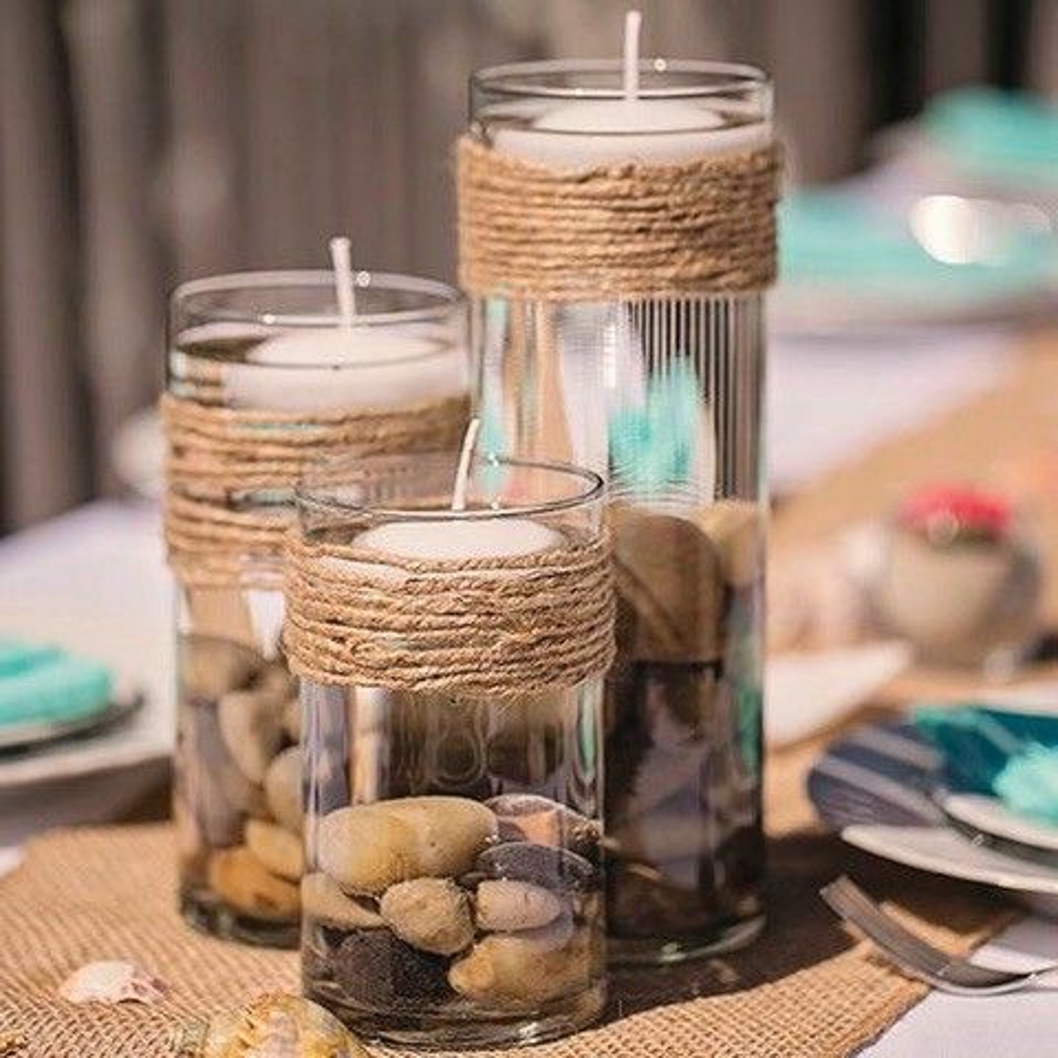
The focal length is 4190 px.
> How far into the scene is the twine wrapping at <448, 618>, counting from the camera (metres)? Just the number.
1.13
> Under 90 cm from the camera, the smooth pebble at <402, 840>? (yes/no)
no
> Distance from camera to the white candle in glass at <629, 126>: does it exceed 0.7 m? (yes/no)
yes
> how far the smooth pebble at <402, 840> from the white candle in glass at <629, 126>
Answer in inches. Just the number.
9
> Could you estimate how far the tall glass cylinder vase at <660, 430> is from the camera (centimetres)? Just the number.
123
